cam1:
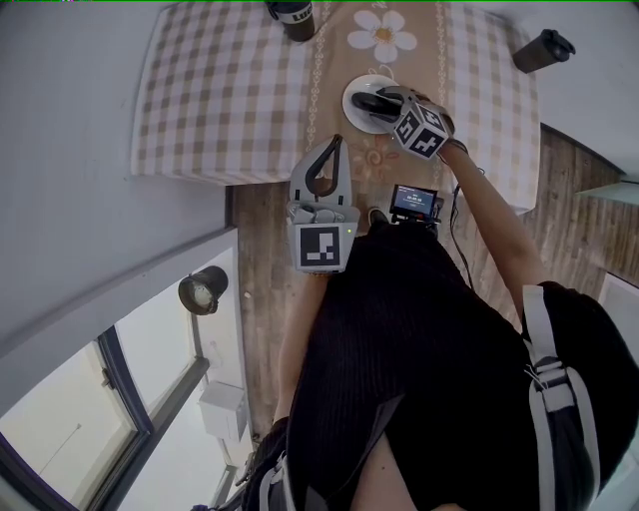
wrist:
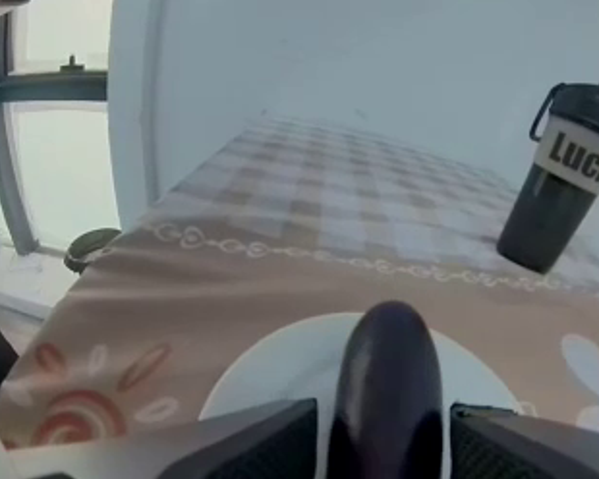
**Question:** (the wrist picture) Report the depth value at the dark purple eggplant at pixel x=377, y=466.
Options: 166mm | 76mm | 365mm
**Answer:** 76mm

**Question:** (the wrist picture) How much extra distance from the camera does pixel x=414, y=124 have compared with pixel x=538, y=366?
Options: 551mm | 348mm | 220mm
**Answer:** 551mm

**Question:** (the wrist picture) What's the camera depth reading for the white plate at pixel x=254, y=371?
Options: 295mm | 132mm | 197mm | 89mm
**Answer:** 132mm

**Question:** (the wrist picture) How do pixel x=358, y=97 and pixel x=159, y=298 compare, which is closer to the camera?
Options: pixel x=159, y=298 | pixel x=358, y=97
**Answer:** pixel x=159, y=298

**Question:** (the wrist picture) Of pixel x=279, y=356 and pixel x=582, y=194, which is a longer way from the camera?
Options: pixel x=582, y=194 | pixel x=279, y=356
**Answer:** pixel x=582, y=194

